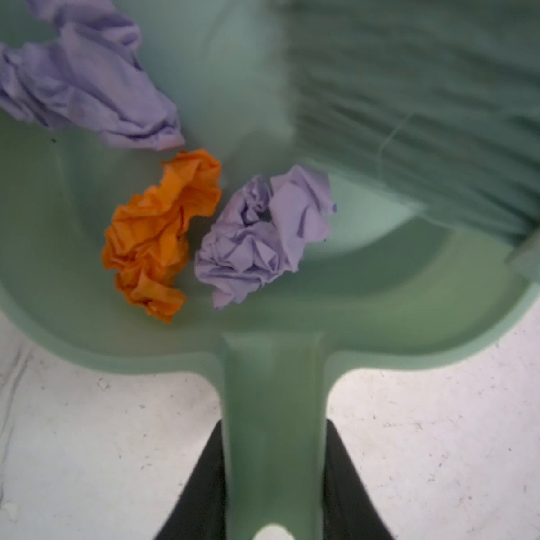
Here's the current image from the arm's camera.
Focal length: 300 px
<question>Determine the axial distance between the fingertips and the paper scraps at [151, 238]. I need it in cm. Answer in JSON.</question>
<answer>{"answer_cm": 1.7}</answer>
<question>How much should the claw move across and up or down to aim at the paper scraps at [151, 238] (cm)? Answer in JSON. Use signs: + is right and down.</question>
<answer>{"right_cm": -3.3, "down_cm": -5.6}</answer>
